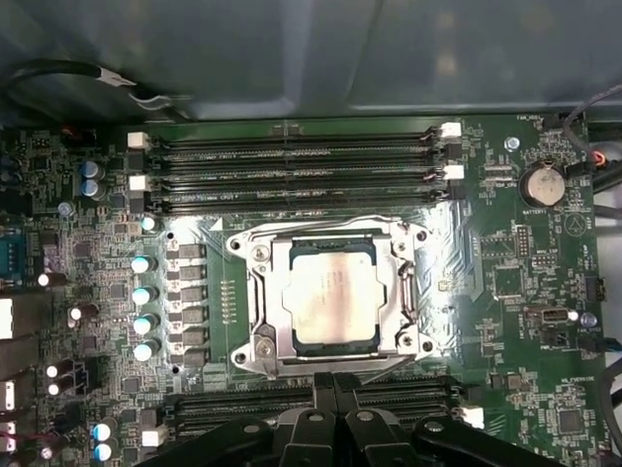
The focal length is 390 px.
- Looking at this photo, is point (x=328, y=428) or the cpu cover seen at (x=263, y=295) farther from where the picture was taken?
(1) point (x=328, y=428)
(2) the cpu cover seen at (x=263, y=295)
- 2
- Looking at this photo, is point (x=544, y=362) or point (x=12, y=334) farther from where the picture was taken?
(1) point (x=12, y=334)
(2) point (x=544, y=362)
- 2
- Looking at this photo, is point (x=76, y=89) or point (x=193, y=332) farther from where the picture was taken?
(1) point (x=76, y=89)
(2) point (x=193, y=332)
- 2
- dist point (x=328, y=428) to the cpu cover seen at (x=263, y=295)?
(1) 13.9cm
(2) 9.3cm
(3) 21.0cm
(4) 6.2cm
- 2
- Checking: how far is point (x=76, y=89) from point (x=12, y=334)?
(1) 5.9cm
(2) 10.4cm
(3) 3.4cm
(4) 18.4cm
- 2
